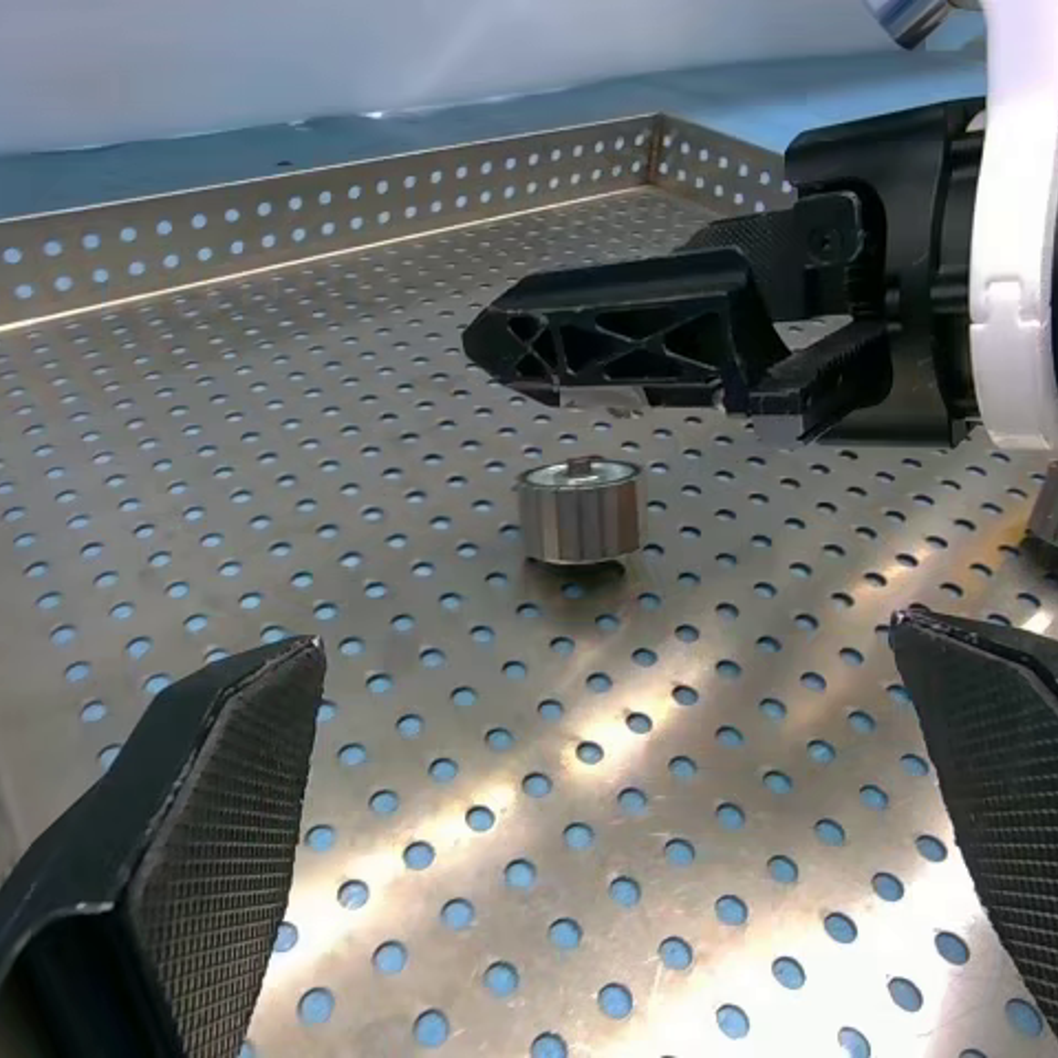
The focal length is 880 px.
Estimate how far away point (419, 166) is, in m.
0.451
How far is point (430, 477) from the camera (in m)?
0.307
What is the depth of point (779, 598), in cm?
26.6
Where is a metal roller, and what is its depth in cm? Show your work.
Location: (580, 505)
Opposite edges: (521, 510), (642, 510)
Span in pixels = 642 - 521 = 121 px
True span ~ 3.7 cm
Distance from the camera = focal length * true span / span in pixels = 880 * 3.7 / 121 = 26.9 cm
